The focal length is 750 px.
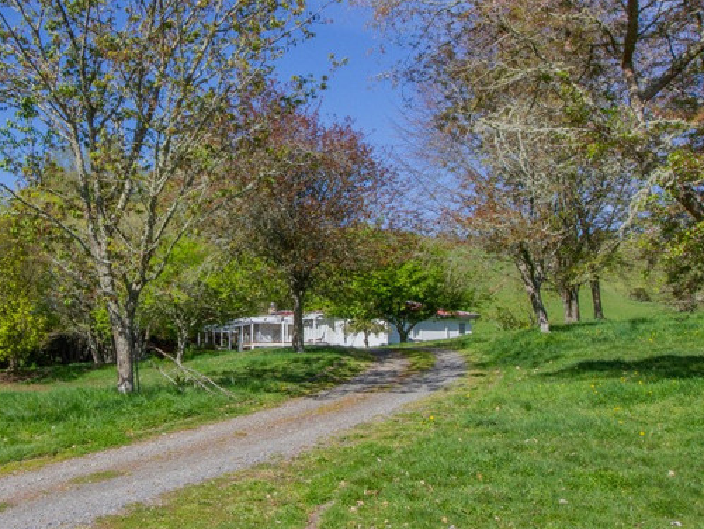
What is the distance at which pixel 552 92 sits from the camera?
45.5 feet

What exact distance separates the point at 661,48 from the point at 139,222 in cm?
1089

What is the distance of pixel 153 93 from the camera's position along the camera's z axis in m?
13.9

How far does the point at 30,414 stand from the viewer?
11.8m

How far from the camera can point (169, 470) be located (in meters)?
9.19

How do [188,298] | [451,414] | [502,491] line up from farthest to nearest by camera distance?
[188,298], [451,414], [502,491]

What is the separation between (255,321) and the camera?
154 ft

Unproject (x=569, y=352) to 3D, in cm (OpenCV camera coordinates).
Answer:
(468, 191, 1830)

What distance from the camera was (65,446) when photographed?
10306 millimetres

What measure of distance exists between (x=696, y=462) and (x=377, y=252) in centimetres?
1853

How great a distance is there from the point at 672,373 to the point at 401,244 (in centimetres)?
1515

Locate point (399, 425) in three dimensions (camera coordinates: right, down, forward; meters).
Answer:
(0.62, 2.42, 11.95)

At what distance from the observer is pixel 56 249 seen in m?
14.6

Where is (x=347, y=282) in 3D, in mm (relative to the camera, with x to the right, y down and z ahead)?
(-348, 592, 27975)

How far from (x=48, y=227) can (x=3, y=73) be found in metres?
3.01

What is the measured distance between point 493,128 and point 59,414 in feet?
28.0

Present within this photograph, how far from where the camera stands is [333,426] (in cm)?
1212

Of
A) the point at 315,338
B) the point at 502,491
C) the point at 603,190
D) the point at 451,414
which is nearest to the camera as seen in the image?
the point at 502,491

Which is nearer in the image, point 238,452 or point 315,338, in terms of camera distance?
point 238,452

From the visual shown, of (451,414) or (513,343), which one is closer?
(451,414)

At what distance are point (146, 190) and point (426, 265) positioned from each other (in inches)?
928

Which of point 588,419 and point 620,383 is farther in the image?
point 620,383

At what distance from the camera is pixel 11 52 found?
42.0ft
